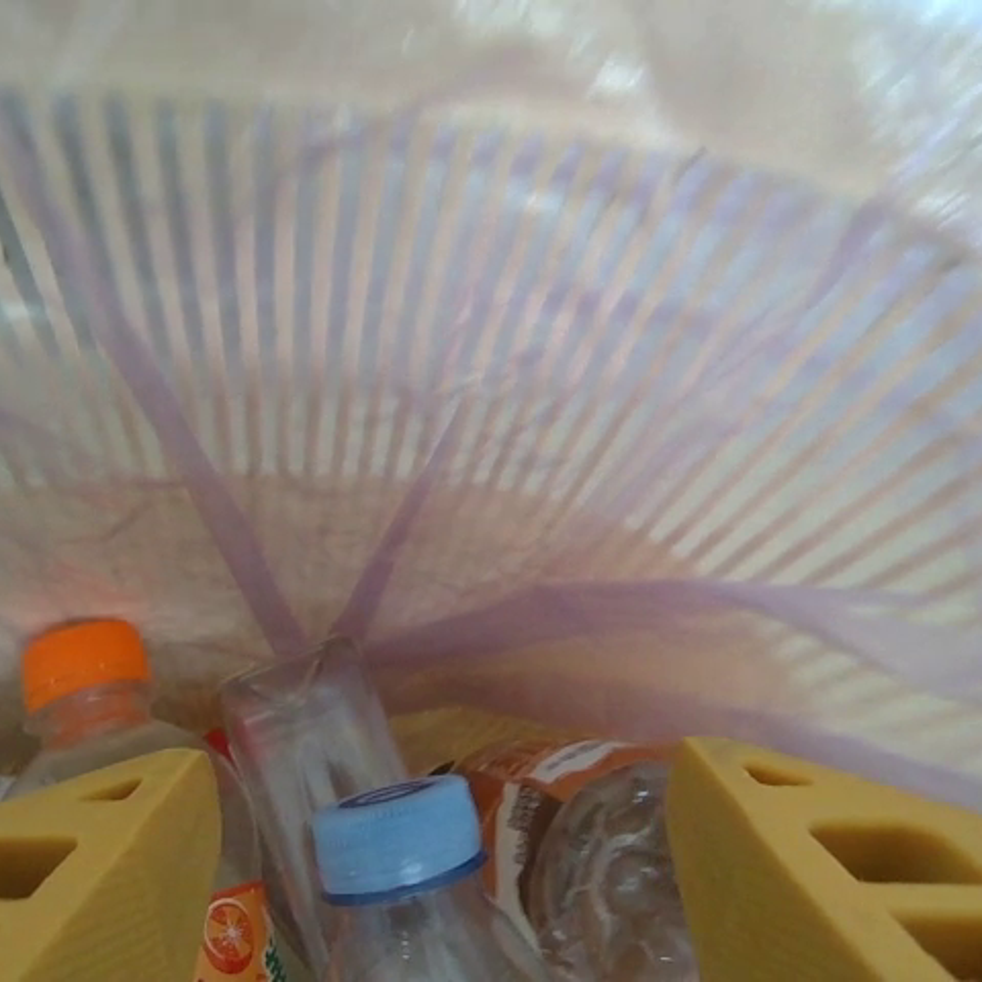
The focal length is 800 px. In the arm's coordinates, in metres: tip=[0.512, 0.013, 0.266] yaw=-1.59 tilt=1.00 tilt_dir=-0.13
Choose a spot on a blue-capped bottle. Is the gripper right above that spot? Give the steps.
Blue-capped bottle: pixel (399, 850)
Going straight down, the gripper lands at: (380, 836)
Gap right in the image ≈ 0.004 m
Gap up in the image ≈ -0.002 m
Image right, in the arm's axes = (cos(yaw), sin(yaw)) = (cos(-1.59), sin(-1.59)) = (-0.019, -1.000)
Image up, in the arm's axes = (-sin(yaw), cos(yaw)) = (1.000, -0.019)
Move = gap right * image right + gap up * image up = 0.004 * (-0.019, -1.000) + (-0.002) * (1.000, -0.019) = (-0.002, -0.004) m
New position = tip + move = (0.512, 0.013) + (-0.002, -0.004) = (0.510, 0.009) m
Length of the move = sqrt((-0.002)^2 + (-0.004)^2) = 0.004 m
Lined up (within 0.02 m)? 0.004 < 0.02, so yes
